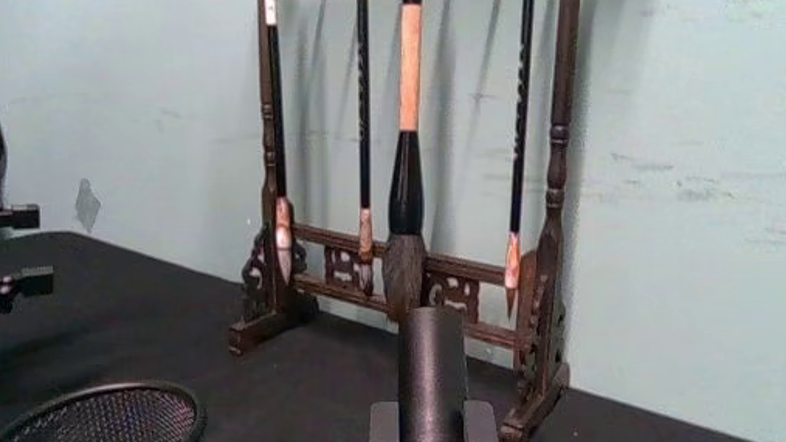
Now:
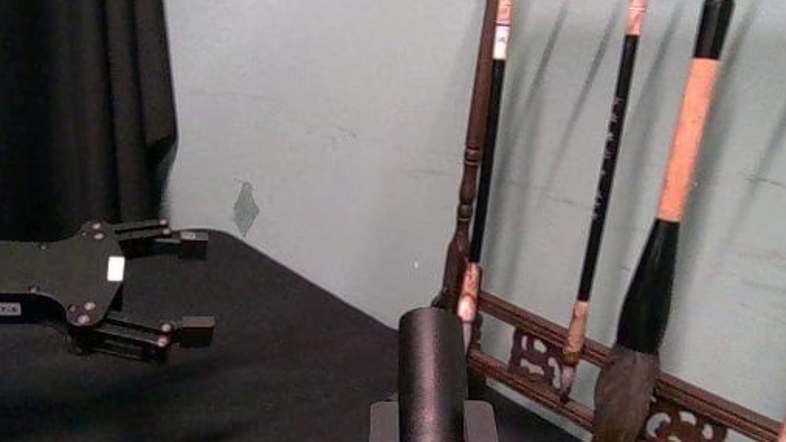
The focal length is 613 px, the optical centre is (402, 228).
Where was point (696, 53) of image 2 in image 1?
[404, 0]
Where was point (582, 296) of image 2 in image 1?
[363, 205]
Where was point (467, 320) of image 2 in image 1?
[284, 247]
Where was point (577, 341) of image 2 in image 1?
[367, 242]
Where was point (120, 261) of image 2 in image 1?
out of view
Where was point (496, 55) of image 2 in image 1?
[269, 21]
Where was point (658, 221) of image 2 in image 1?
[401, 132]
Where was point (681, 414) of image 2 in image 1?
[448, 281]
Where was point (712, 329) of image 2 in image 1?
[470, 218]
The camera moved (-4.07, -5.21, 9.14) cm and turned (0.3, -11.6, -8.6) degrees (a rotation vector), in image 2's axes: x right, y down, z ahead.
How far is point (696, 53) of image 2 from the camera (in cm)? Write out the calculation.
In image 1: (404, 0)
Lens distortion: small
With the camera's turn undone = (404, 0) rotated by (-0.3, 11.6, 8.6) degrees = (564, 10)
Shift in x = 564 − 696 = -132 px
Pixels from centre = 564 − 402 = 162 px
Depth = (focal length × move right − pixels from centre × move ahead) ÷ shift = (613 × (-4.07) − 162 × 9.14) ÷ (-132) = (-2494.91 − 1480.68) ÷ (-132) = -3975.59 ÷ (-132) = 30.1 cm
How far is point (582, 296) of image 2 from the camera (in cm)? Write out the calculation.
In image 1: (363, 205)
Lens distortion: small
With the camera's turn undone = (363, 205) rotated by (-0.3, 11.6, 8.6) degrees = (491, 212)
Shift in x = 491 − 582 = -91 px
Pixels from centre = 491 − 402 = 89 px
Depth = (focal length × move right − pixels from centre × move ahead) ÷ shift = (613 × (-4.07) − 89 × 9.14) ÷ (-91) = (-2494.91 − 813.46) ÷ (-91) = -3308.37 ÷ (-91) = 36.4 cm
